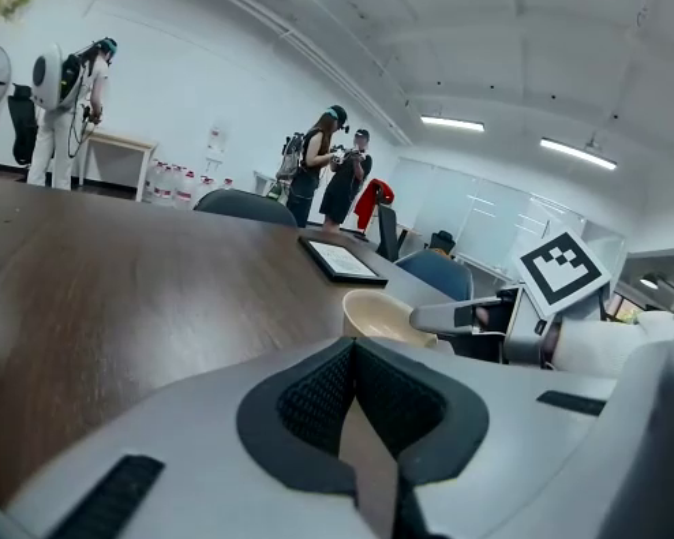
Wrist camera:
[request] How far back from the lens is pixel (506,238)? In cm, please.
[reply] 311.6 cm
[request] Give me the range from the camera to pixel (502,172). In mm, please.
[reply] 3065 mm
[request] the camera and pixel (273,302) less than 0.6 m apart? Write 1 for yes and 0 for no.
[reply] 1
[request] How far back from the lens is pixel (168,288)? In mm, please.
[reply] 196 mm
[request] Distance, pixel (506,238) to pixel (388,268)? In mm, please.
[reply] 3940 mm
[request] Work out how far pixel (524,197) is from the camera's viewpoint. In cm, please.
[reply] 285.5 cm
